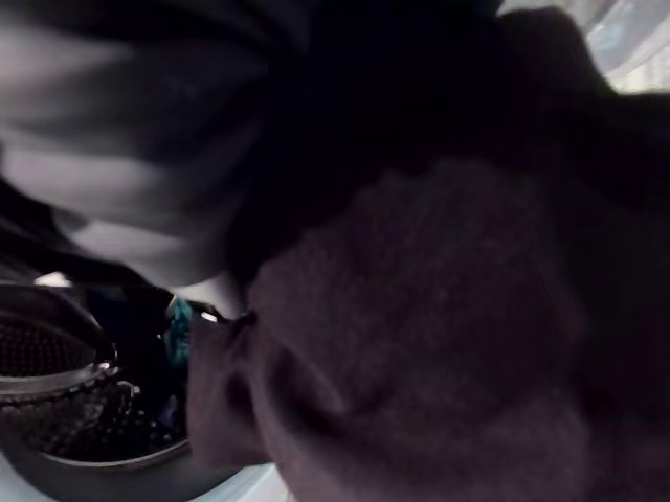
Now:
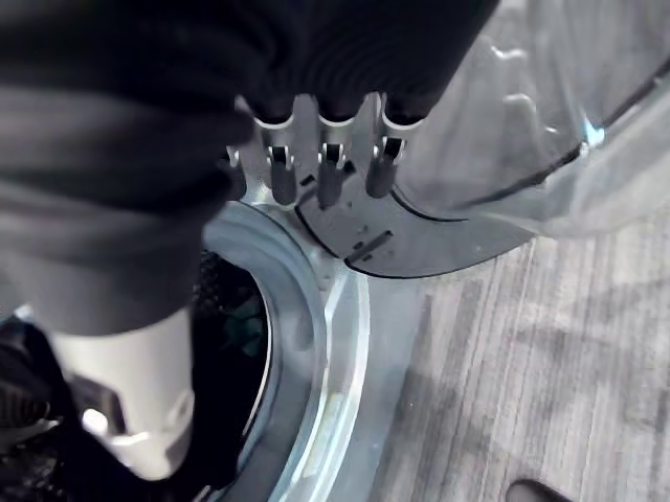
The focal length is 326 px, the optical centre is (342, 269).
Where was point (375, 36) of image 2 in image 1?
on the gripper
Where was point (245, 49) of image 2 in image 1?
on the gripper
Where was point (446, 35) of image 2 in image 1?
on the gripper
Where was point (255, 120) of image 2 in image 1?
on the gripper
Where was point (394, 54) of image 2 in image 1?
on the gripper
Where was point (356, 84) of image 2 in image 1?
on the gripper
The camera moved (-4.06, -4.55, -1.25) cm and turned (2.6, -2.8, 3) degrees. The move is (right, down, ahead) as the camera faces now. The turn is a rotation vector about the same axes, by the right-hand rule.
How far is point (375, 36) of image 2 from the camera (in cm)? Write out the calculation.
In image 1: it moves with the camera, so can't triangulate
Depth by eye ≈ 5.6 cm
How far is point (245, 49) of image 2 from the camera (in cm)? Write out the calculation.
In image 1: it moves with the camera, so can't triangulate
Depth by eye ≈ 6.8 cm
